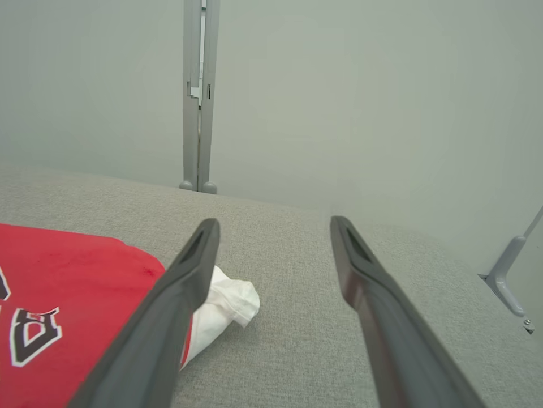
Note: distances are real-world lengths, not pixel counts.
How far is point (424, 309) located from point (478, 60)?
638 mm

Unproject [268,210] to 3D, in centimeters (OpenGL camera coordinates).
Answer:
(-0.5, -1.1, -45.6)

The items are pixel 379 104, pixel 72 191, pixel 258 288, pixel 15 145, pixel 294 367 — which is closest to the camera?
pixel 294 367

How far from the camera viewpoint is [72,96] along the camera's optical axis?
2.304 ft

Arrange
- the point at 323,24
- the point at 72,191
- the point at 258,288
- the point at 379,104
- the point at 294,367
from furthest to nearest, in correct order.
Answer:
the point at 379,104 → the point at 323,24 → the point at 72,191 → the point at 258,288 → the point at 294,367

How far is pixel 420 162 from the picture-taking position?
756 mm

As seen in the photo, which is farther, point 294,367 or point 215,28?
point 215,28

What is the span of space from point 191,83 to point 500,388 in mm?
753

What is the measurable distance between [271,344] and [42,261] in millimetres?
213

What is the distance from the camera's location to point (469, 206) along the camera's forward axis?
0.808 metres

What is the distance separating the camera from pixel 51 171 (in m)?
0.455

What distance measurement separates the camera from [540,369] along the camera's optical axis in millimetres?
268

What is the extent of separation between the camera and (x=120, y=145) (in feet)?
2.492

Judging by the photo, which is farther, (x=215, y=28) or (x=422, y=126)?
(x=422, y=126)

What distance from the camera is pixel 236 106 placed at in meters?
0.710

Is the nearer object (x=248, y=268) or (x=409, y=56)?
(x=248, y=268)

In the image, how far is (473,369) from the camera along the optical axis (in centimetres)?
25.3

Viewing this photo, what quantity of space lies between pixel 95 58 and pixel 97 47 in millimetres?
26

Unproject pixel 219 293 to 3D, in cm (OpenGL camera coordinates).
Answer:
(-4.1, -7.1, -21.9)

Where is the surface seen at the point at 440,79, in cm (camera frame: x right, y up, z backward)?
(40.2, 29.6, -66.2)

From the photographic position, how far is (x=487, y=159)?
0.744m

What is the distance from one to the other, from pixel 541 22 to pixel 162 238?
897 mm

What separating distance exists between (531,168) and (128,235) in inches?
38.61
